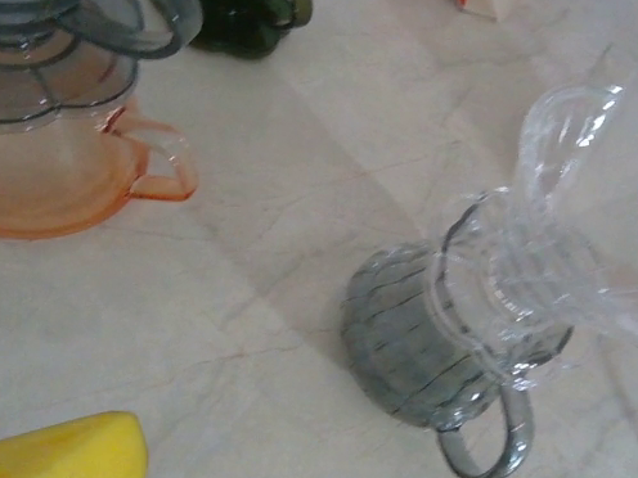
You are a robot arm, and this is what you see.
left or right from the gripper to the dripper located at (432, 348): right
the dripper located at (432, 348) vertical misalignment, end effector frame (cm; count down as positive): 7
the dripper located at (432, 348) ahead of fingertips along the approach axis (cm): 12
